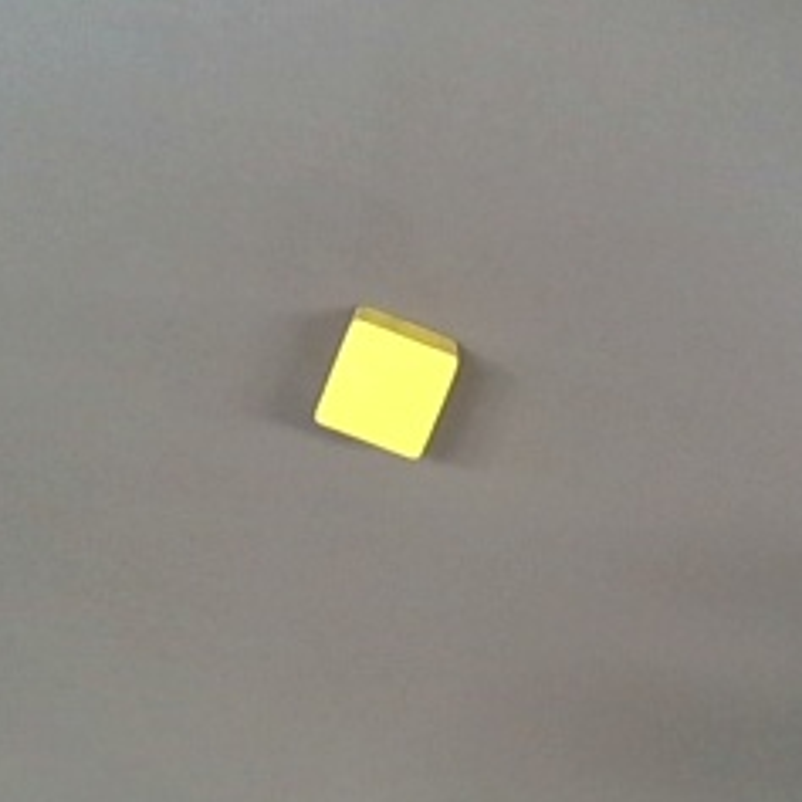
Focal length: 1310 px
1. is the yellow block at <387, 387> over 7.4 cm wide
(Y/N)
N
